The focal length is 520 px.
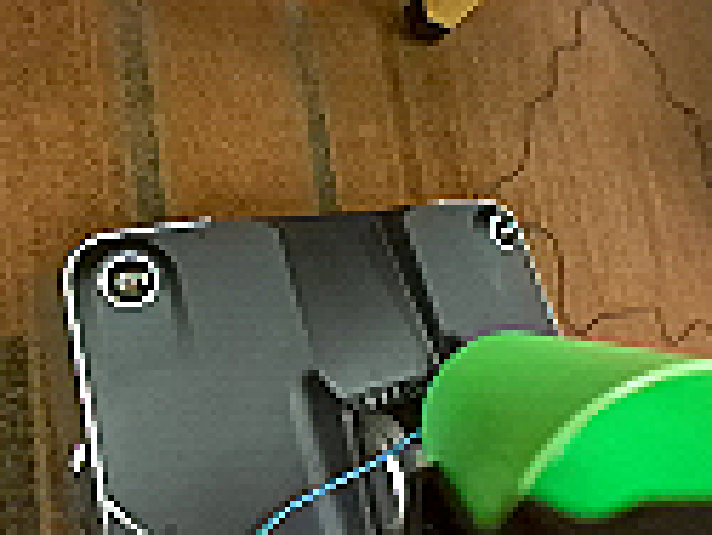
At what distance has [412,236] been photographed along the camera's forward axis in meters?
0.684

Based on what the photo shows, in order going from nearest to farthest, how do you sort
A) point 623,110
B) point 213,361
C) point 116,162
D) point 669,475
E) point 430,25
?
1. point 669,475
2. point 213,361
3. point 116,162
4. point 430,25
5. point 623,110

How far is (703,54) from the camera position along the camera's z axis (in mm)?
2154

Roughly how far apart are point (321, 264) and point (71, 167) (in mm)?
419

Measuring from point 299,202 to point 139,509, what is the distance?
597 mm

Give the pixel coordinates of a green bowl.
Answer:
(623,429)

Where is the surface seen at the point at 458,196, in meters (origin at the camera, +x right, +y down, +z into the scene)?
(0.230, -0.160, 1.156)

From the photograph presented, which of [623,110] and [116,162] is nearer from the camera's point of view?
[116,162]

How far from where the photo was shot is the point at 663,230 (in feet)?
5.454

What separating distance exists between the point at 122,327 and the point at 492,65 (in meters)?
1.182

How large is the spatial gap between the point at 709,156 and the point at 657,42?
478 millimetres

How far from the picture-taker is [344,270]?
0.634 metres

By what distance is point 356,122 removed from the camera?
1.049 meters

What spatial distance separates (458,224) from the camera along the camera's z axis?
0.732 meters

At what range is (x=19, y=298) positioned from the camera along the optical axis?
0.679 m

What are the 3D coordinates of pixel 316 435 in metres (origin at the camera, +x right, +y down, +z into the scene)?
(-0.040, 0.171, 0.524)

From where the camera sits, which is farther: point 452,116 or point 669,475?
point 452,116

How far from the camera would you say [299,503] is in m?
0.487
